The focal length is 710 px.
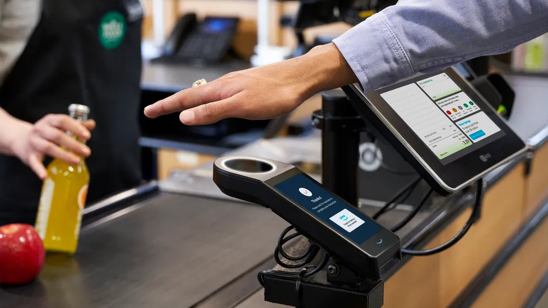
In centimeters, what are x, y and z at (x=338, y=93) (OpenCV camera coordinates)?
(10, -10, 112)

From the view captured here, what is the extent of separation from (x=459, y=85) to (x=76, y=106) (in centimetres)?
67

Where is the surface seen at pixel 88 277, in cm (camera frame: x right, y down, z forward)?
(-31, 21, 118)

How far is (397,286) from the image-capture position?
3.86 feet

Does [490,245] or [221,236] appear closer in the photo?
[221,236]

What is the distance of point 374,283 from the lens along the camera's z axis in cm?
93

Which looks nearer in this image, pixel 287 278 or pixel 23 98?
pixel 287 278

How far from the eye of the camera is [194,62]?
411 cm

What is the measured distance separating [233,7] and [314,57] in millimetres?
3745

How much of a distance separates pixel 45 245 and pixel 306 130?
1321 millimetres

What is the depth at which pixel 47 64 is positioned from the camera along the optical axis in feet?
5.57

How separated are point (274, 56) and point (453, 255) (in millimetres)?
2653

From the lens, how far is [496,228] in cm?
179

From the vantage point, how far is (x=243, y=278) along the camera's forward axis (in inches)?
46.5

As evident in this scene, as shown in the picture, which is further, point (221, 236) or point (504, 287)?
point (504, 287)

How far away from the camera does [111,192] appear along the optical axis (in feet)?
6.23

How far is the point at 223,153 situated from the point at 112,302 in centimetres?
203

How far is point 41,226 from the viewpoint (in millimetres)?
1262

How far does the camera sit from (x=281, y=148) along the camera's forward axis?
217 centimetres

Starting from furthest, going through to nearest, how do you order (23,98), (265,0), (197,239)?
(265,0), (23,98), (197,239)

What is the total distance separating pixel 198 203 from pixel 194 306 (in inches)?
21.4

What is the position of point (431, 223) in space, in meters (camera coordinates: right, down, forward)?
(0.30, 0.13, 1.36)

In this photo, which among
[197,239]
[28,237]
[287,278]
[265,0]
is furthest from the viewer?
[265,0]
